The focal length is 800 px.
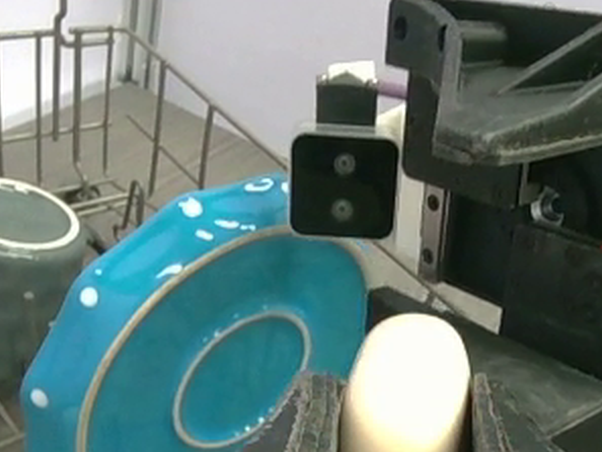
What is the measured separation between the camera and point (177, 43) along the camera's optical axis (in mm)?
933

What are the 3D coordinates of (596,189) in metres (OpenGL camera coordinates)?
(0.089, 0.011, -0.232)

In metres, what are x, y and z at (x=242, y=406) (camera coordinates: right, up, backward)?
(-0.029, -0.090, -0.401)

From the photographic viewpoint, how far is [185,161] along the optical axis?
0.810m

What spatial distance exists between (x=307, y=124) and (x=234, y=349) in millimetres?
122

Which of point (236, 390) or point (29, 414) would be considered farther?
point (236, 390)

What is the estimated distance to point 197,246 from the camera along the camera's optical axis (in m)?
0.336

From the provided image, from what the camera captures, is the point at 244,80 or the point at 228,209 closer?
the point at 228,209

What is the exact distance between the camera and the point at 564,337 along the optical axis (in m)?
0.230

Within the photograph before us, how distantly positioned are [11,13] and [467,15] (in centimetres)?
64.9

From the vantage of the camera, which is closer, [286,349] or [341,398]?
[341,398]

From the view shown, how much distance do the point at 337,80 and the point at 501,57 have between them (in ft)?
0.296

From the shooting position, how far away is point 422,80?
0.258 metres

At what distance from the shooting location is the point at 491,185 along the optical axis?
248 millimetres

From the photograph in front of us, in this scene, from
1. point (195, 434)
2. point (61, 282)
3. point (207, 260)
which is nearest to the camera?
point (207, 260)

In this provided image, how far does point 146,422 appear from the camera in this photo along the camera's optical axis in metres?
0.360

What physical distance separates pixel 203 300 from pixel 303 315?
0.211ft

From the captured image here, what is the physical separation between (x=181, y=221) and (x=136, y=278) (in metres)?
0.030

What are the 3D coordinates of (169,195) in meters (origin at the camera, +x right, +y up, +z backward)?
(-0.117, 0.026, -0.752)

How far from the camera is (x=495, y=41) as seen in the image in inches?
8.86

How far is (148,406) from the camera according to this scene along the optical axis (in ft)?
1.168

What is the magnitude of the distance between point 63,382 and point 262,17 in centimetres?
60.4

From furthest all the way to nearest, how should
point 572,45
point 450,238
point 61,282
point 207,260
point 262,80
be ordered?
point 262,80, point 61,282, point 207,260, point 450,238, point 572,45
